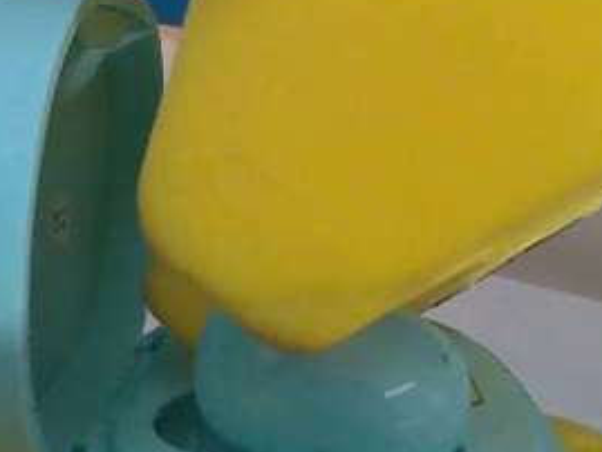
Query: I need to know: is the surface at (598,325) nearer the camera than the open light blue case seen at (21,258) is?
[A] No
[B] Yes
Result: [A]
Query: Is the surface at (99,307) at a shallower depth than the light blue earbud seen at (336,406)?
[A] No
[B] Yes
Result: [A]
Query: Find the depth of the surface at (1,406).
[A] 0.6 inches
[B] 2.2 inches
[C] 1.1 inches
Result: [B]
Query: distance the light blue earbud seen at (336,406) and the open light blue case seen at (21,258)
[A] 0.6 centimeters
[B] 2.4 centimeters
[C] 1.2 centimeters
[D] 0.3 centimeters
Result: [B]
